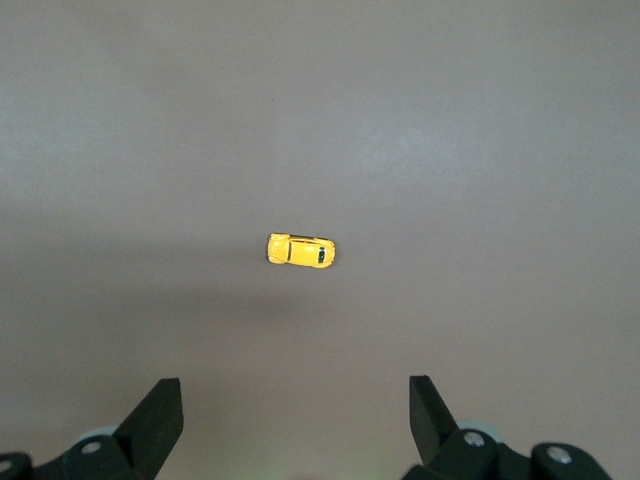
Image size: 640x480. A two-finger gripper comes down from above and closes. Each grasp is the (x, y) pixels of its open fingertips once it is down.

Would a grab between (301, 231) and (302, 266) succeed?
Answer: Yes

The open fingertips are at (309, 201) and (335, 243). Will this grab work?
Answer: No

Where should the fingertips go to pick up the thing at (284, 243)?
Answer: [[300, 268], [303, 230]]

